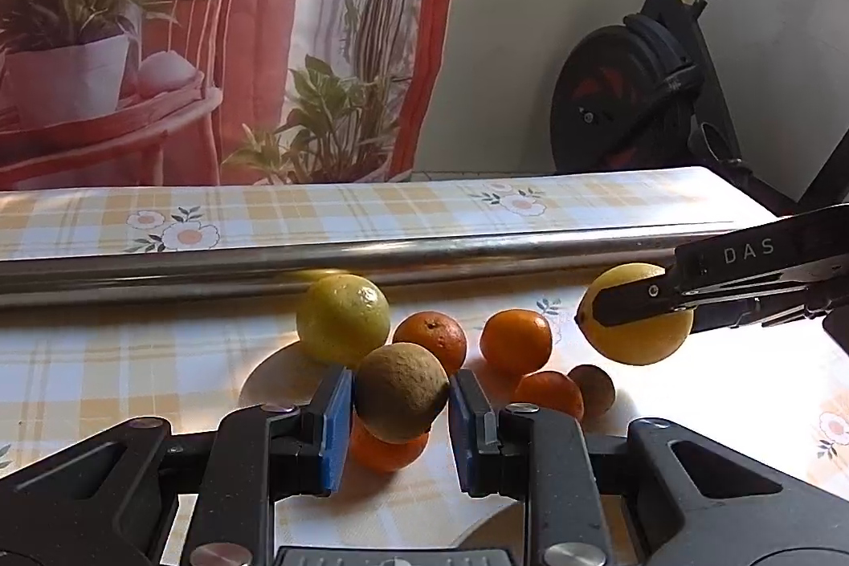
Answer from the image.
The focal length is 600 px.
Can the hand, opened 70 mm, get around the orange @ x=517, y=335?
yep

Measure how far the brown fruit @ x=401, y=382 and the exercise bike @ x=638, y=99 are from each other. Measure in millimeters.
Around 1263 mm, point to point.

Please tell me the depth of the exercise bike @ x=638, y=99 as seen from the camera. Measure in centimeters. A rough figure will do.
It's roughly 123 cm from the lens.

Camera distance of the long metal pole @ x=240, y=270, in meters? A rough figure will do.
0.32 m, roughly.

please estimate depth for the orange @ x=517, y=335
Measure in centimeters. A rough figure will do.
Looks like 30 cm.

